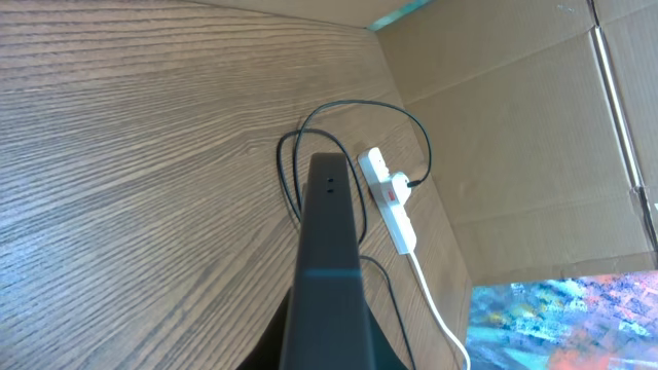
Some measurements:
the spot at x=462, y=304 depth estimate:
0.874 meters
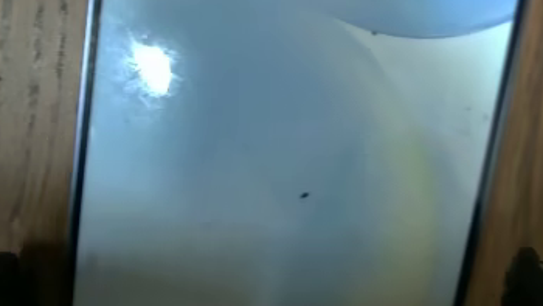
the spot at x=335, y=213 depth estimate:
0.104 meters
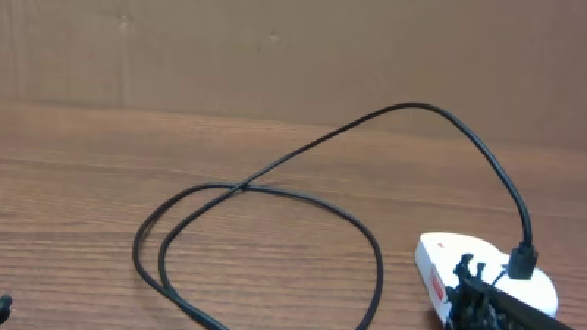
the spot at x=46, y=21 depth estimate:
0.559 meters
